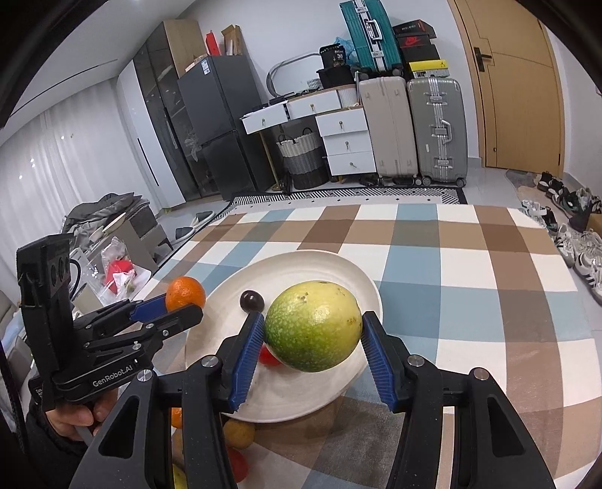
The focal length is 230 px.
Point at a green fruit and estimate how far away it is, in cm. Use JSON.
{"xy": [312, 325], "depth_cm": 10.4}
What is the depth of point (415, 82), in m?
1.057
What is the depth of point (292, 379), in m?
0.194
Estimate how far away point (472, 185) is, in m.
1.386
